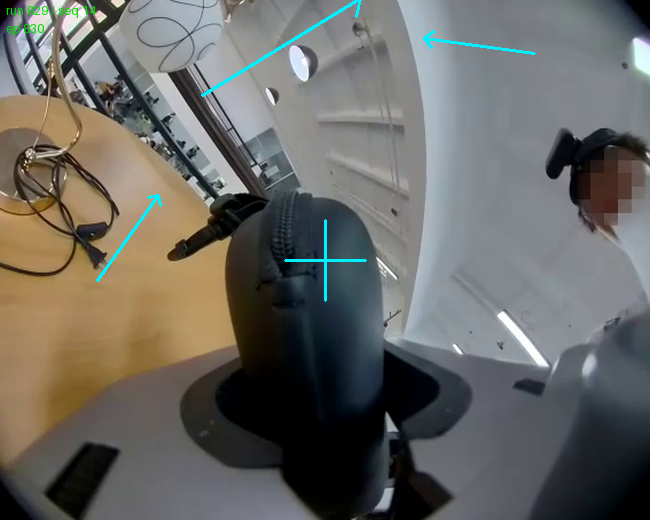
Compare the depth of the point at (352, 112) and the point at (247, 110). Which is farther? That's the point at (247, 110).
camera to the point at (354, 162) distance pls I'd say 4.47 meters.
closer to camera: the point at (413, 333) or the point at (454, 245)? I'd say the point at (454, 245).
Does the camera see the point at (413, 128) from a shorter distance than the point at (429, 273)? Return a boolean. true
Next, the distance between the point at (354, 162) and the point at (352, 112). approx 1.35 meters
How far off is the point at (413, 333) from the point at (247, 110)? About 8.90 meters.
